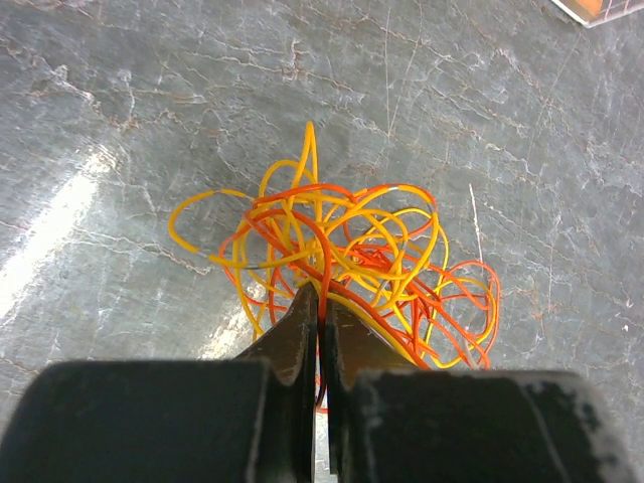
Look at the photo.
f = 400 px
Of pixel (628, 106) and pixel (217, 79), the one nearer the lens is pixel (217, 79).
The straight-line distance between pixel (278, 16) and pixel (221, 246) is 5 inches.
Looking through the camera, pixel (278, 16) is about 8 inches away.
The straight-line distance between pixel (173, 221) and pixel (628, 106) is 15 inches.
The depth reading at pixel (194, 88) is 8 inches.
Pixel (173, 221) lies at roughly 8 inches from the camera.
